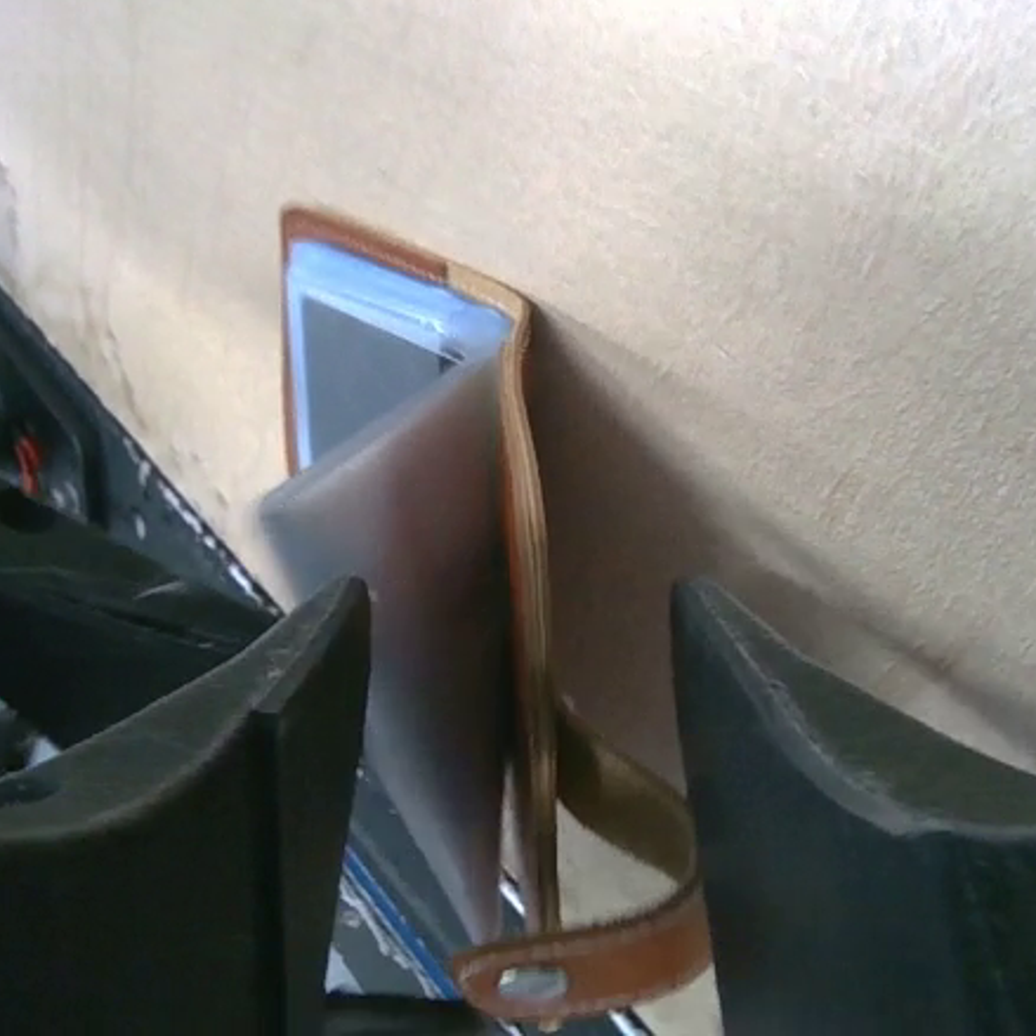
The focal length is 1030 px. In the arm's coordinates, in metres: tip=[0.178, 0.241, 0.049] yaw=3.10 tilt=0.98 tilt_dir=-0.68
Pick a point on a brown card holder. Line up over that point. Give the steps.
Brown card holder: pixel (456, 676)
Spot straight below the gripper: (697, 521)
Offset right in the picture ≈ -0.014 m
Offset up in the picture ≈ -0.020 m
Picture right, in the arm's axes = (cos(yaw), sin(yaw)) = (cos(3.10), sin(3.10)) = (-0.999, 0.042)
Picture up, in the arm's axes = (-sin(yaw), cos(yaw)) = (-0.042, -0.999)
Move = offset right × picture right + offset up × picture up = -0.014 × (-0.999, 0.042) + (-0.020) × (-0.042, -0.999) = (0.015, 0.019) m
New position = tip + move = (0.178, 0.241) + (0.015, 0.019) = (0.193, 0.260) m
Distance to move = √(0.015² + 0.019²) = 0.024 m
Lined up to begin with (within 0.02 m)? 0.024 ≥ 0.02, so no
